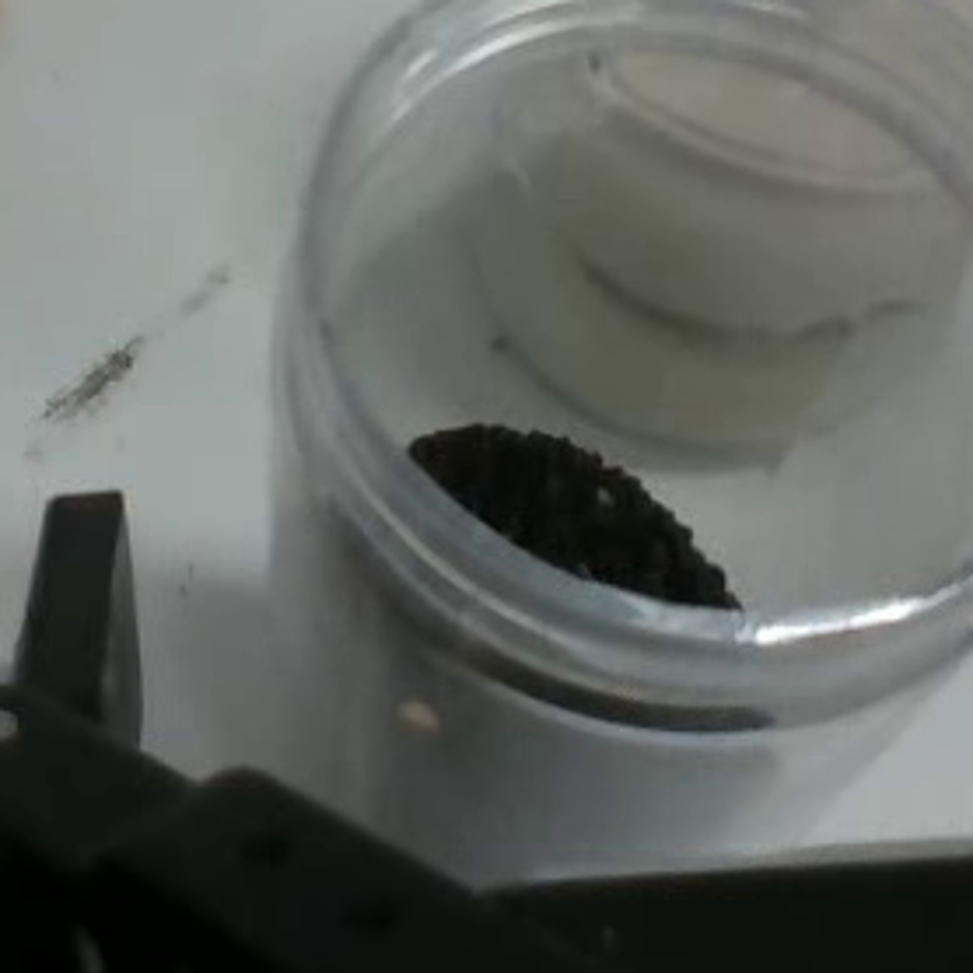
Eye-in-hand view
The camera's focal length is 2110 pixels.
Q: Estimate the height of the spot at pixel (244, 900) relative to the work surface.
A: ~205 millimeters
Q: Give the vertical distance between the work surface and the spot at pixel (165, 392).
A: ~0 millimeters
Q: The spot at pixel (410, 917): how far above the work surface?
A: ~208 millimeters
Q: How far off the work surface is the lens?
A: ~317 millimeters
